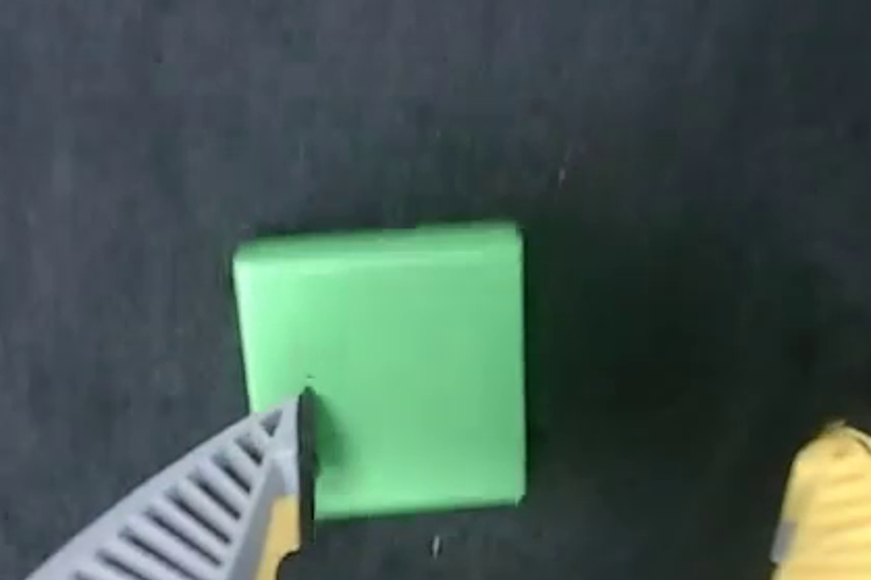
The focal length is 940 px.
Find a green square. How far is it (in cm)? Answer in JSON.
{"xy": [398, 325], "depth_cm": 10.9}
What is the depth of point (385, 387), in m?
0.11
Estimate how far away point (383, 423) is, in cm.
11.5
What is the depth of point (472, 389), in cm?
11.4
